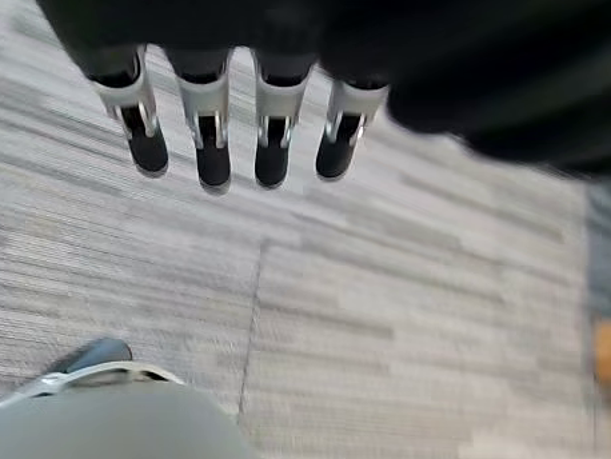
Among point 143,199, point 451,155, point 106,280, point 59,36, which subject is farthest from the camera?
point 451,155

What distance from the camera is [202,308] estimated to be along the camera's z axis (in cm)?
58.2

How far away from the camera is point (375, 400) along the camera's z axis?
0.691m

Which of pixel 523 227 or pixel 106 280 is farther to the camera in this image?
pixel 523 227

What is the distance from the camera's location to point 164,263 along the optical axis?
0.573 meters

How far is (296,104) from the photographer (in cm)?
15.2

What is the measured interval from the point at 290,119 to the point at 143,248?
468 millimetres

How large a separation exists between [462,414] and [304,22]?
0.849 metres

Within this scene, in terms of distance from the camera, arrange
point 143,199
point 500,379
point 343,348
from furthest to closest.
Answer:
point 500,379 → point 343,348 → point 143,199

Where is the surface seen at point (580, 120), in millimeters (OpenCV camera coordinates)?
(56, -22, 94)

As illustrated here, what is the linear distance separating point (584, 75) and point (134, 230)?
1.848ft

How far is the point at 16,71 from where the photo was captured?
54.8 centimetres

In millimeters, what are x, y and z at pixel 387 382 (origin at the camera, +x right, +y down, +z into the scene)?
(140, 264, 713)

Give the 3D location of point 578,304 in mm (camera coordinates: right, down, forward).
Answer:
(636, 181, 1031)

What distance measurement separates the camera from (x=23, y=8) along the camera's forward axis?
0.576m

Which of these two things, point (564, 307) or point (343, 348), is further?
point (564, 307)

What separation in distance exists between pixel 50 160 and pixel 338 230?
0.452 metres

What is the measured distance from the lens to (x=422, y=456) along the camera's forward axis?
712 mm

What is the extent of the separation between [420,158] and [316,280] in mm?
368

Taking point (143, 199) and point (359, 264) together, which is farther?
point (359, 264)

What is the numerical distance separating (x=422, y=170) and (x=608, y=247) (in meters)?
0.630

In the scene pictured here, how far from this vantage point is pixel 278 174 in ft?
0.619

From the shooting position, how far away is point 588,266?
1.089 metres
